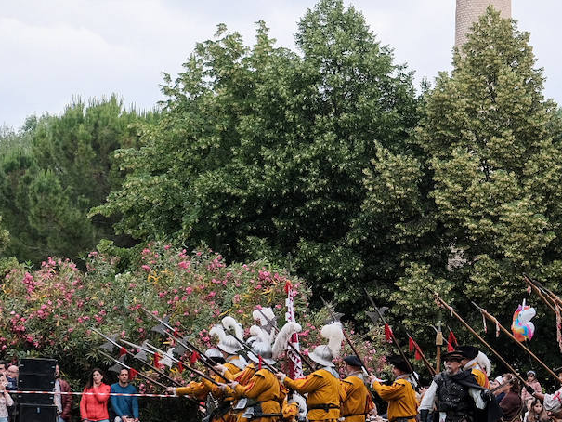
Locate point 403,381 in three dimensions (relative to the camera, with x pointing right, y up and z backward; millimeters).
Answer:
(1925, -2677, -18870)

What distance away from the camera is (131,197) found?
1807 inches

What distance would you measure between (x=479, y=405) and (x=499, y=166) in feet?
74.0

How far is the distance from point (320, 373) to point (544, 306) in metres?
20.7

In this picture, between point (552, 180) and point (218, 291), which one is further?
point (552, 180)

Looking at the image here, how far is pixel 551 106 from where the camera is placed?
138 ft

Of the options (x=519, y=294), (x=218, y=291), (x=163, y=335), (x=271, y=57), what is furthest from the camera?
(x=271, y=57)

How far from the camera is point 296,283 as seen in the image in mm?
33760

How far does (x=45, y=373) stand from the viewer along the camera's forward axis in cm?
2268

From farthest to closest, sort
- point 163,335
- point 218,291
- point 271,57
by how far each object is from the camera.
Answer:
point 271,57 → point 218,291 → point 163,335

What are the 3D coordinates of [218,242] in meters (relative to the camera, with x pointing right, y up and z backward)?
(-2.18, -1.10, -42.69)

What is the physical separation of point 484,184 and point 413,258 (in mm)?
3423

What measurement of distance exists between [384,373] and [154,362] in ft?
16.6

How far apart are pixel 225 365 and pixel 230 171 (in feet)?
72.0

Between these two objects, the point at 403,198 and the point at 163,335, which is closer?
the point at 163,335

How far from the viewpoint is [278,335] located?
20.7m

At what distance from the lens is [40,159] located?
70376 mm

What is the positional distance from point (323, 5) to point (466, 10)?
17.8 metres

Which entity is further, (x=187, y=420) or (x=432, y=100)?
(x=432, y=100)

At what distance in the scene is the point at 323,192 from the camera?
135 feet

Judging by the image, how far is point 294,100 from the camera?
41691mm

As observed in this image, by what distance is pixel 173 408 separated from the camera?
25.5 metres

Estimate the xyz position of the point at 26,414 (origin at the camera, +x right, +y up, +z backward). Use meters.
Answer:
(-4.74, -3.79, -22.76)
